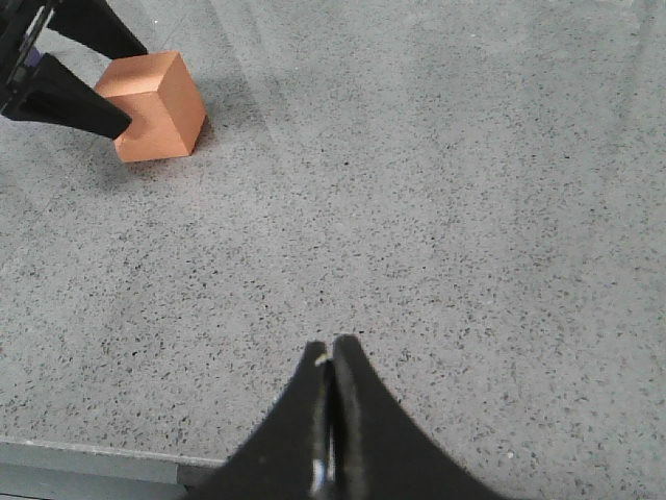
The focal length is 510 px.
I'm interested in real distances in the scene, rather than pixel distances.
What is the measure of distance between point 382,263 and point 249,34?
1.167ft

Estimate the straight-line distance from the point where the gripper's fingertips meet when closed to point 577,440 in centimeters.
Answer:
15.8

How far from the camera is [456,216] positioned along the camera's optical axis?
12.68 inches

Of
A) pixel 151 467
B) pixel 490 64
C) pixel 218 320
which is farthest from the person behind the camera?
pixel 490 64

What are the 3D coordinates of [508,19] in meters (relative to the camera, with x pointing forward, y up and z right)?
(0.474, 0.200, 0.164)

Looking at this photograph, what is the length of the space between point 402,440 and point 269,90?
1.408 ft

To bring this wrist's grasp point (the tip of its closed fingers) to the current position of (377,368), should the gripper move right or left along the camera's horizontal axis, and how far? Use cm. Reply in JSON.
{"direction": "right", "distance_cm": 2.1}

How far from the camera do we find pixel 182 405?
267mm

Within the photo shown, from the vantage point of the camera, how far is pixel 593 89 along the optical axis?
1.253ft

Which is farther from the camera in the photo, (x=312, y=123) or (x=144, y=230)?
(x=312, y=123)

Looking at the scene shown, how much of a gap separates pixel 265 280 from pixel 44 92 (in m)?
0.19

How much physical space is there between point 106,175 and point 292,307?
0.732ft

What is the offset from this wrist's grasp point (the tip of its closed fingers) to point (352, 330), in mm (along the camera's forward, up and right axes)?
(163, -19, 9)

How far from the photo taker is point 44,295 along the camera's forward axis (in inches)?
13.44

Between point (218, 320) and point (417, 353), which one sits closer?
point (417, 353)

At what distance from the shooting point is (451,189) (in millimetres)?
339

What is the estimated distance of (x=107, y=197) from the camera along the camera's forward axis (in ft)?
1.31

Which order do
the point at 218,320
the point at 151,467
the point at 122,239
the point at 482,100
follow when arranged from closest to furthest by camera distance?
the point at 151,467 < the point at 218,320 < the point at 122,239 < the point at 482,100

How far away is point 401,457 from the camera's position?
0.07m

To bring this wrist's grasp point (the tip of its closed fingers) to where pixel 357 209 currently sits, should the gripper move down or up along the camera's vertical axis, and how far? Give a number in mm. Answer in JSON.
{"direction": "up", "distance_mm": 51}

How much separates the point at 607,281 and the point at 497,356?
0.07 meters

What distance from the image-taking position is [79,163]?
44.1 centimetres

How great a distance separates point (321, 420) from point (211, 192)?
0.32m

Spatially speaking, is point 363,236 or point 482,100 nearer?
point 363,236

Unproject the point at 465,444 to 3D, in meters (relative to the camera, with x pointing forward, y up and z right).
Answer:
(0.229, -0.092, 0.060)

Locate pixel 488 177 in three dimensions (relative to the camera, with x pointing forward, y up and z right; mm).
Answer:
(340, 40, 105)

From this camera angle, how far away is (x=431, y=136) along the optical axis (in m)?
0.38
